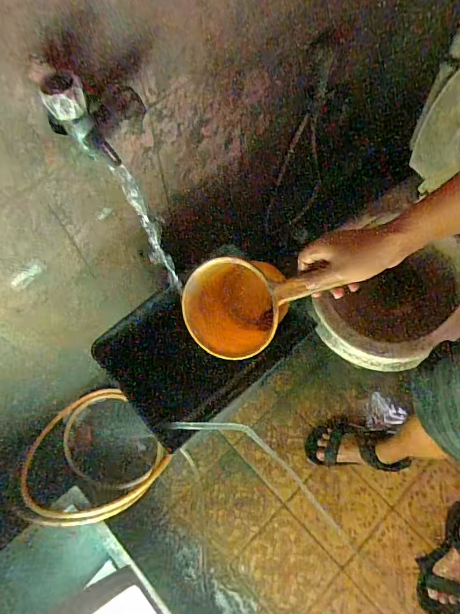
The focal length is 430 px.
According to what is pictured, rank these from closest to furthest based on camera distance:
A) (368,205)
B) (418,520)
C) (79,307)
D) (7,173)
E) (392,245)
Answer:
(392,245) → (7,173) → (79,307) → (368,205) → (418,520)

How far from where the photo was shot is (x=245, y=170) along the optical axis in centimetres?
85.9

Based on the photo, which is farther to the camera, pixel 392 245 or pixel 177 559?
pixel 177 559

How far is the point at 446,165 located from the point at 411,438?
2.000ft

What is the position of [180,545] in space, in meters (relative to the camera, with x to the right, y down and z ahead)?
(-0.123, 0.590, 1.068)

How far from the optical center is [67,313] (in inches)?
33.32

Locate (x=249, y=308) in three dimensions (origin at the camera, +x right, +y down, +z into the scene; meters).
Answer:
(0.032, 0.003, 0.698)

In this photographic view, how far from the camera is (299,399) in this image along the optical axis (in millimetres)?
1181

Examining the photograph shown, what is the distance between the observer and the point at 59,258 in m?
0.728

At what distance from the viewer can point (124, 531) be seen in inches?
41.59

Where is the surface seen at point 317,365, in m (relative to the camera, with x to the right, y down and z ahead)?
(0.239, 0.160, 1.181)

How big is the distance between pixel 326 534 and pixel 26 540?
0.702 m

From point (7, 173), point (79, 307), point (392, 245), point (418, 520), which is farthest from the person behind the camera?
point (418, 520)

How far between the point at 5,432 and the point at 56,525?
25.3 centimetres

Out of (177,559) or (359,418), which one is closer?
(177,559)

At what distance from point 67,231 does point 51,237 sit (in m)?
0.026

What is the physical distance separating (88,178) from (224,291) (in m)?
0.262

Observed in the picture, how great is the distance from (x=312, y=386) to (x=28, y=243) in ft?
2.668

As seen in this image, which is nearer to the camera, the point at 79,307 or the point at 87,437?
the point at 79,307

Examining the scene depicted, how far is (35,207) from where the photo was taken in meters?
0.608

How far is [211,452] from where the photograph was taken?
1168 mm

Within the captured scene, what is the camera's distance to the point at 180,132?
72.0 cm

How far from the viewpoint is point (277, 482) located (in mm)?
1109
